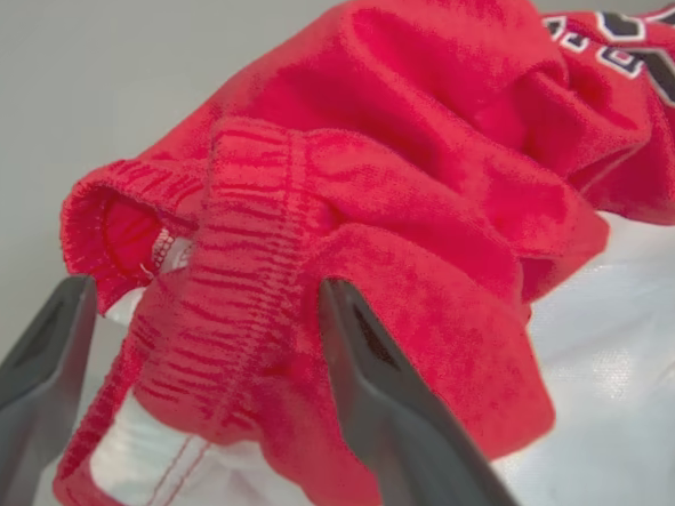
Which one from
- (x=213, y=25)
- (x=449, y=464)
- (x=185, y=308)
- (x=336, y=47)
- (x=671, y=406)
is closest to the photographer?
(x=449, y=464)

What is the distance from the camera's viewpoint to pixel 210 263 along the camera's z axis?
0.10 m

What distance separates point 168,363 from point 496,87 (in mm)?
92

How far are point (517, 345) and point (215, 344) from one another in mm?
62

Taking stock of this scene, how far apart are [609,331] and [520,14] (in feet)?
0.60

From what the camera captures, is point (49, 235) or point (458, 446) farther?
point (49, 235)

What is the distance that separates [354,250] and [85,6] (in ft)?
0.88

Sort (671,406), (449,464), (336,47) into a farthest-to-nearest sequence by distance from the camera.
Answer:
(671,406), (336,47), (449,464)

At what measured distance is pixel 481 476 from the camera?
2.84 inches

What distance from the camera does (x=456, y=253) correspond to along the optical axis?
0.411 ft

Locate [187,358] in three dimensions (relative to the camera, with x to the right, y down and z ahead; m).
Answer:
(-0.026, 0.019, 0.097)

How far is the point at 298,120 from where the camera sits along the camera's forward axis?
0.13 m

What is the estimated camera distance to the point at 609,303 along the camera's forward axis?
0.917 ft

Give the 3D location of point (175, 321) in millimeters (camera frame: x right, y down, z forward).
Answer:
(-29, 12, 97)

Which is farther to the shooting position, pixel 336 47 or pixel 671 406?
pixel 671 406

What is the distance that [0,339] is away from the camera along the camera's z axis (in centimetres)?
27.2

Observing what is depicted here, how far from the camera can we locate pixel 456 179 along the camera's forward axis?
0.13 metres

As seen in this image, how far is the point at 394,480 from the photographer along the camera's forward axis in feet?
0.25

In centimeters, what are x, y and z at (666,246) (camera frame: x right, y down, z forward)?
(14.2, -0.3, 28.6)

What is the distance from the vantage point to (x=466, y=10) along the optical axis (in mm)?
133

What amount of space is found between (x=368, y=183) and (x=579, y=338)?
196 mm

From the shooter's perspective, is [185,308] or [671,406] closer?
[185,308]
